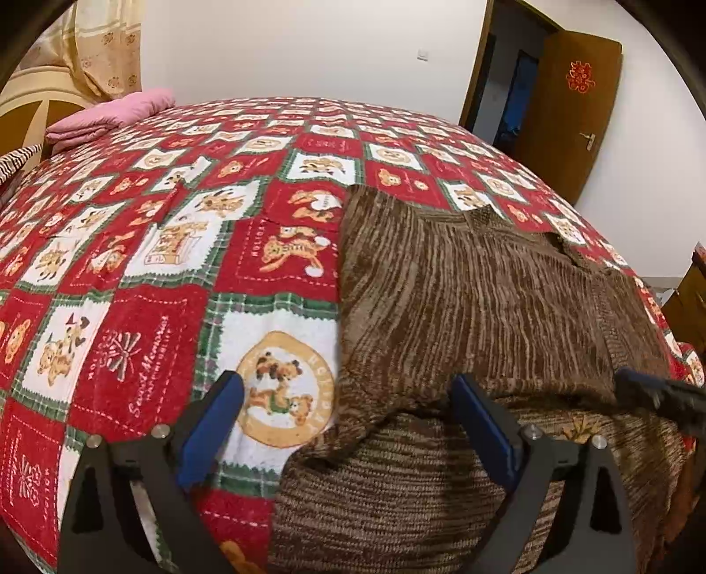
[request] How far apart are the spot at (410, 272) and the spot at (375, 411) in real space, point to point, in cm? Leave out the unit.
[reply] 8.3
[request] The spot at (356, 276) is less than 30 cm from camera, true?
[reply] yes
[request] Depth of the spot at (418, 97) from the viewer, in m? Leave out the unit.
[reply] 1.658
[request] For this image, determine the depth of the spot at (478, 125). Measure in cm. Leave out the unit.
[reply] 305.4
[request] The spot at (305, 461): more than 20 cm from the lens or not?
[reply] no
